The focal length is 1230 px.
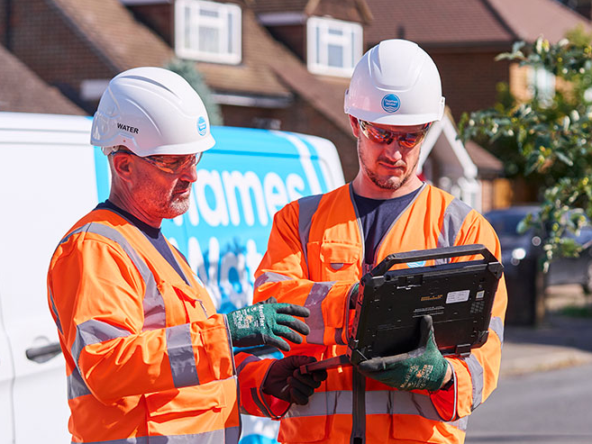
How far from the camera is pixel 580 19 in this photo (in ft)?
153

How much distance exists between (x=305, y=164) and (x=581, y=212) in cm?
136

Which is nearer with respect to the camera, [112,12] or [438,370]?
[438,370]

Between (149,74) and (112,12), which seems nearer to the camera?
(149,74)

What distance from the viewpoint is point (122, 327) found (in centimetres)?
311

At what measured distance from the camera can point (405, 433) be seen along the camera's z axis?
11.3ft

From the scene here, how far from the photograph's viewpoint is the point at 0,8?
2777 cm

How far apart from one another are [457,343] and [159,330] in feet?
2.79

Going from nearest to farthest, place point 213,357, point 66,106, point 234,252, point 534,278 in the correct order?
point 213,357 → point 234,252 → point 534,278 → point 66,106

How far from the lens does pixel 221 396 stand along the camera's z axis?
3.34m

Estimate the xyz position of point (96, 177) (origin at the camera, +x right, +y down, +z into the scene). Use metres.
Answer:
(-0.80, -0.18, 4.91)

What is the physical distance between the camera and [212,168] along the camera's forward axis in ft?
17.6

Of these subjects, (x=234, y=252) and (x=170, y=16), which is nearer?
(x=234, y=252)

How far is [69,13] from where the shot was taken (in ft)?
88.3

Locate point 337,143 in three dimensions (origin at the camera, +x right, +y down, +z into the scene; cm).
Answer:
(102, -192, 3012)

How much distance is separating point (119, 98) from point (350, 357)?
94cm

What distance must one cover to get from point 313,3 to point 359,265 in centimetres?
2979

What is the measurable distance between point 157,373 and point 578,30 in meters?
30.5

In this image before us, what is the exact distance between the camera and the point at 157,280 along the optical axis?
3.30 metres

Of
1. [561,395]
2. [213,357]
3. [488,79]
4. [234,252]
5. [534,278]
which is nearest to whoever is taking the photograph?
[213,357]

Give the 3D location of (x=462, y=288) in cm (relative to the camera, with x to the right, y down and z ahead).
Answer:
(45, 18, 331)

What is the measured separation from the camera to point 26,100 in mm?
23596

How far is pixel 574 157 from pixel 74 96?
861 inches
